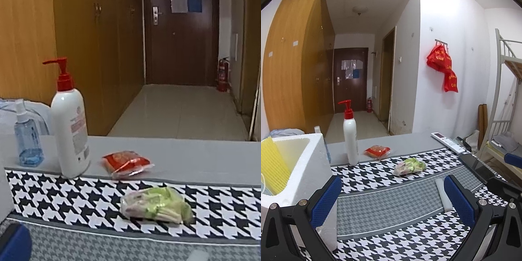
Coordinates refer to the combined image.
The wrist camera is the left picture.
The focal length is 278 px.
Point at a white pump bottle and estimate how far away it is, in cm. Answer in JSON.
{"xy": [69, 128], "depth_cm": 42.7}
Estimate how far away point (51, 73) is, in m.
1.484
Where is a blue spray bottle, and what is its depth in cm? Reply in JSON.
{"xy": [28, 142], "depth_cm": 49.1}
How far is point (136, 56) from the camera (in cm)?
342.4
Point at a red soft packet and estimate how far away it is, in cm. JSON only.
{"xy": [127, 165], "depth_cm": 45.3}
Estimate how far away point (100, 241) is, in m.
0.332
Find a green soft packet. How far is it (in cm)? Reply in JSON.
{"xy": [157, 205], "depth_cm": 35.4}
